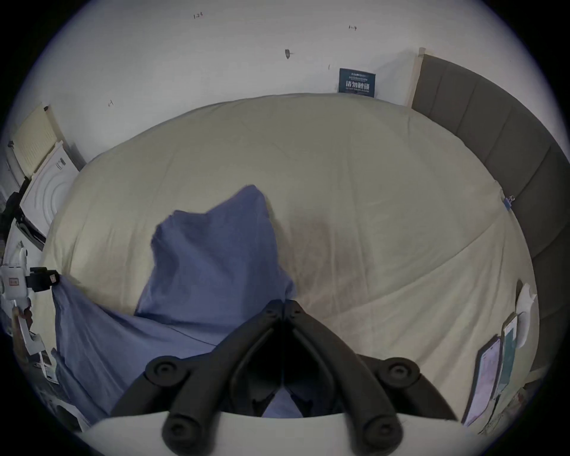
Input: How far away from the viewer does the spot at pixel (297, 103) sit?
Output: 45.3 cm
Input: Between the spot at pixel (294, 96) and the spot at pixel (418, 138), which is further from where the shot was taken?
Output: the spot at pixel (294, 96)
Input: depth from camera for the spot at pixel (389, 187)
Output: 22.4 cm
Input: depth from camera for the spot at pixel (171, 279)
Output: 17.2 cm
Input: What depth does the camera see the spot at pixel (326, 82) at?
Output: 54.1 cm
